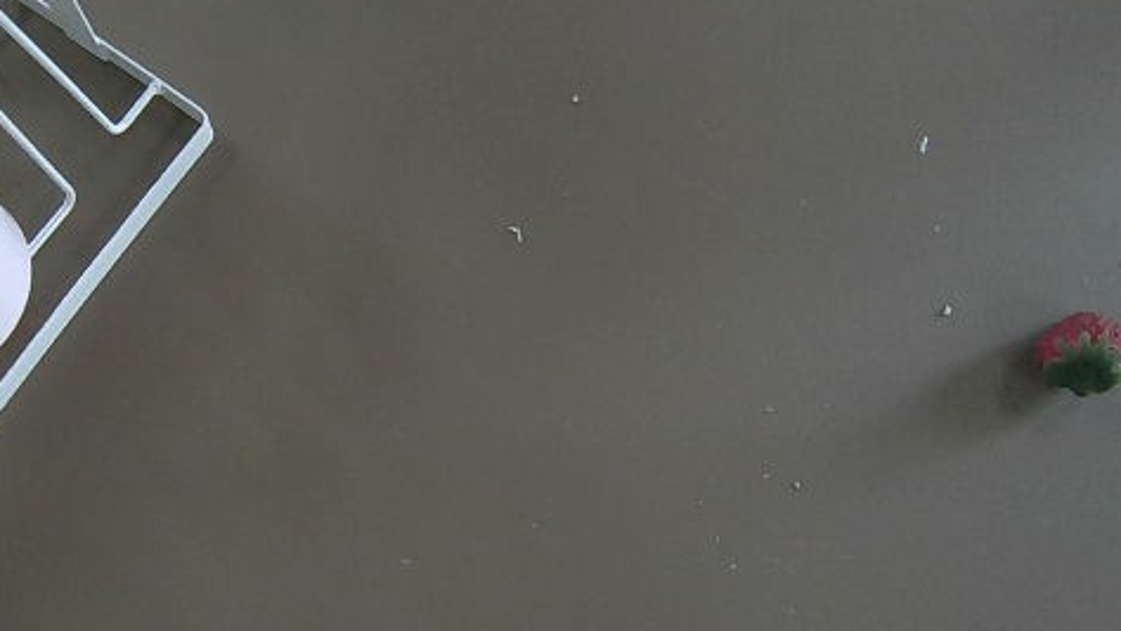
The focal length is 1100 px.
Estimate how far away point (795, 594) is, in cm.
42.5
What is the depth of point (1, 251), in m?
0.328
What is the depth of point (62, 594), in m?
0.411
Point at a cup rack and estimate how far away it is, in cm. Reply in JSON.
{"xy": [55, 3], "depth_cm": 41.2}
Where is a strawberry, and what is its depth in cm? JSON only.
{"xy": [1081, 355], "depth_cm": 41.8}
